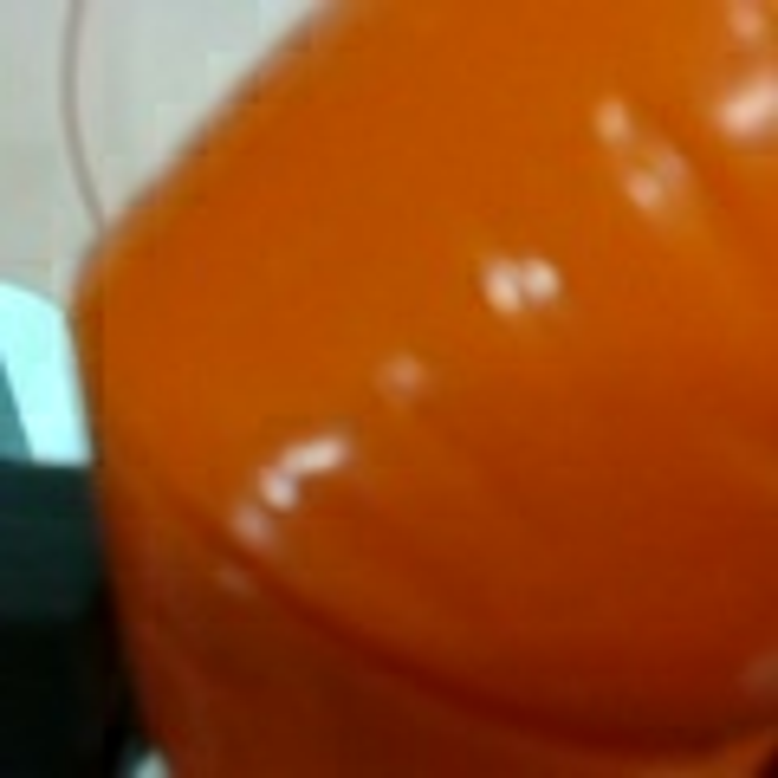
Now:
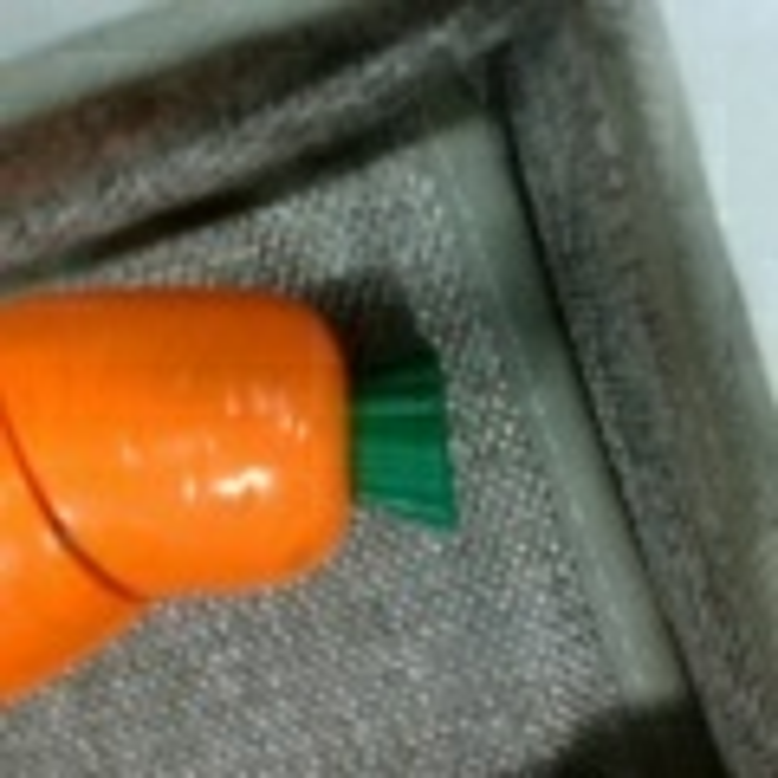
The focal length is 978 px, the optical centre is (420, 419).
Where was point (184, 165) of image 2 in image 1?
out of view
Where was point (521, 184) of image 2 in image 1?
out of view
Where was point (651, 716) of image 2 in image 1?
out of view
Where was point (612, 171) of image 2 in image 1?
out of view
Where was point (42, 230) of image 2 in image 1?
out of view
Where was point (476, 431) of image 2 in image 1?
out of view
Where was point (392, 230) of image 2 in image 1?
out of view
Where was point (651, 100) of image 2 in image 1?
out of view
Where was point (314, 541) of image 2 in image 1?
out of view
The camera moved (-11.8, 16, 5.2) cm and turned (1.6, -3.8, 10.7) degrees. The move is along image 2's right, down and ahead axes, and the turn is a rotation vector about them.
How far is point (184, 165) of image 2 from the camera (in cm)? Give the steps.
Match in image 1: out of view, so can't triangulate
Depth by eye: about 9.5 cm
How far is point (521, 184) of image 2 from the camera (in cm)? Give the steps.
Match in image 1: out of view, so can't triangulate
Depth by eye: about 12.0 cm
